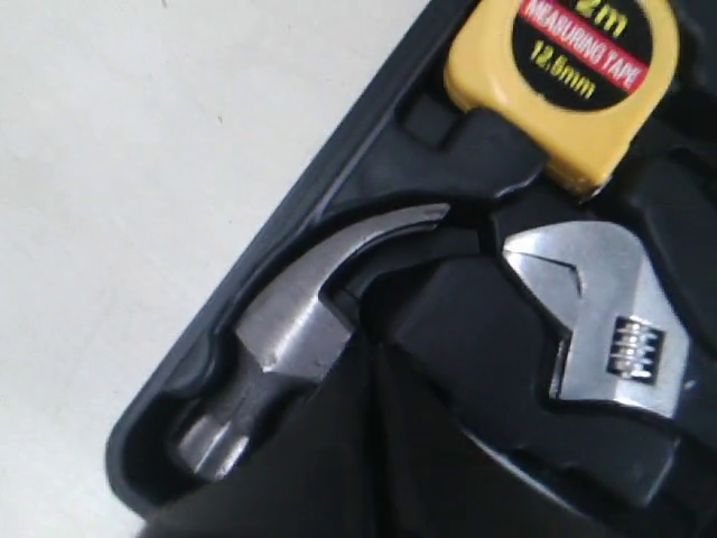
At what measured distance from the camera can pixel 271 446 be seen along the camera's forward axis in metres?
0.075

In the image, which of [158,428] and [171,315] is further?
[171,315]

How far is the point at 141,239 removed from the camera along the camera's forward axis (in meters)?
0.183

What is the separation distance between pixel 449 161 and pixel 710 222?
82 mm

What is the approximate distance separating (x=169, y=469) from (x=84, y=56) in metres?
0.140

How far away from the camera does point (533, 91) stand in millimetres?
173

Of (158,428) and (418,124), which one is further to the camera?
(418,124)

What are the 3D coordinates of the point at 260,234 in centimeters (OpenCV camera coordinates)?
(-2.9, -0.4, 16.6)

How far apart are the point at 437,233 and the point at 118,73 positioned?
0.404 feet

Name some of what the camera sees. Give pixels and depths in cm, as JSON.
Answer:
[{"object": "yellow tape measure", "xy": [571, 67], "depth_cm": 17.4}]

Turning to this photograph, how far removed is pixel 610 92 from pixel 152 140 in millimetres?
149

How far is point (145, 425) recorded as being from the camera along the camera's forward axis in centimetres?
15.3

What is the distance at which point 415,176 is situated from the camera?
0.171 m

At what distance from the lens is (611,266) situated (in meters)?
0.168

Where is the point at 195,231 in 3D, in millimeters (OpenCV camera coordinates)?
(-54, -6, 184)

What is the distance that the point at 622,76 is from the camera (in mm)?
173

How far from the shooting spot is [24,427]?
173mm
